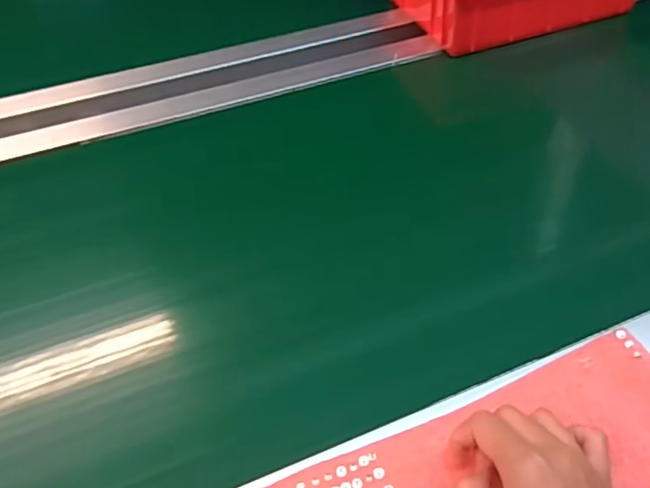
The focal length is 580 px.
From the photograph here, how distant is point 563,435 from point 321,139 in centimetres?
42.9

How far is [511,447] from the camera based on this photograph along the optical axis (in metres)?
0.298

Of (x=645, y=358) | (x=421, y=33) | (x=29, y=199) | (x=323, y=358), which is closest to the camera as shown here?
(x=645, y=358)

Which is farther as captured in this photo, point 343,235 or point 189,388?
point 343,235

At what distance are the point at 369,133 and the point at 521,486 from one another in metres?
0.476

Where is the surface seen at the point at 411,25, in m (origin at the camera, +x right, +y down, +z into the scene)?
(0.114, -0.283, 0.742)

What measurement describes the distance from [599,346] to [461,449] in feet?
0.426

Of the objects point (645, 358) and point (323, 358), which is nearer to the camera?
point (645, 358)

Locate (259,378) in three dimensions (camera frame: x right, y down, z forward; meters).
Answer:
(-0.067, 0.141, 0.624)

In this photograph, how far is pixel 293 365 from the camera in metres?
0.638

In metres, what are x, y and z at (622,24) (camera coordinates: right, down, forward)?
(0.389, -0.285, 0.729)

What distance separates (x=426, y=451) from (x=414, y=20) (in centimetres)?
57.2

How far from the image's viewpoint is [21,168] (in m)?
0.558

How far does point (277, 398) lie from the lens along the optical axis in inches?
24.53

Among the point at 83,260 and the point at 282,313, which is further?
the point at 282,313

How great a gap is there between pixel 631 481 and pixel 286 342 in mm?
380

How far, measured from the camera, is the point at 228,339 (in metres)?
0.625

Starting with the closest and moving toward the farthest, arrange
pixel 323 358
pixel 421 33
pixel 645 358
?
pixel 645 358 → pixel 323 358 → pixel 421 33

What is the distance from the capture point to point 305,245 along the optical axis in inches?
26.21

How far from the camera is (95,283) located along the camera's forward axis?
1.937 feet

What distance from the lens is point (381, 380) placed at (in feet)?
2.115

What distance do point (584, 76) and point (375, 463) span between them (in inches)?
23.86

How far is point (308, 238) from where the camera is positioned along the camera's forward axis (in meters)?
0.667
